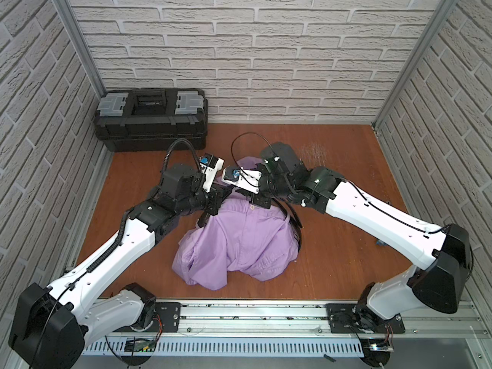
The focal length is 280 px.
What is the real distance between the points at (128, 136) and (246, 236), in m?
0.571
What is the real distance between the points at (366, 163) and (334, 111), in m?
0.273
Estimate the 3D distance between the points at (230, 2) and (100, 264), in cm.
81.0
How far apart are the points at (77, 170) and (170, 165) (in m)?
0.581
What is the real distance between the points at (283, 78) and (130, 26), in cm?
58.9
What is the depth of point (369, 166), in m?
1.092
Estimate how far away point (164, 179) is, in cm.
58.7
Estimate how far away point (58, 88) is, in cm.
86.8
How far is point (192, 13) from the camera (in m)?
0.902
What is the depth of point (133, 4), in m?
0.877
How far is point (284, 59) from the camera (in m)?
1.040
